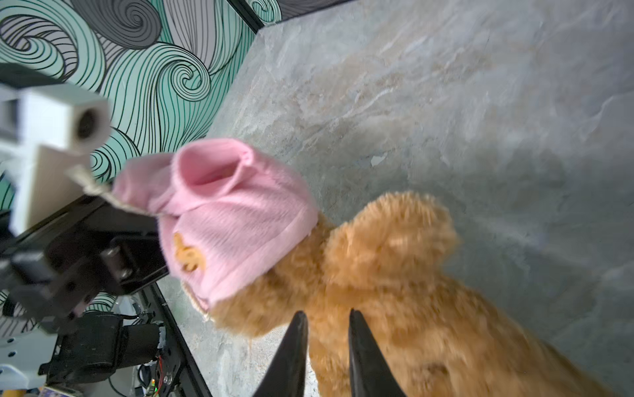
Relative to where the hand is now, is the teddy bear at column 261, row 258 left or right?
left

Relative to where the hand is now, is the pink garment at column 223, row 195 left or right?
left

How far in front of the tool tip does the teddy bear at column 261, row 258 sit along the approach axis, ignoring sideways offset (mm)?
42 mm

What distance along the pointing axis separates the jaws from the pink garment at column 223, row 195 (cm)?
7.0 cm

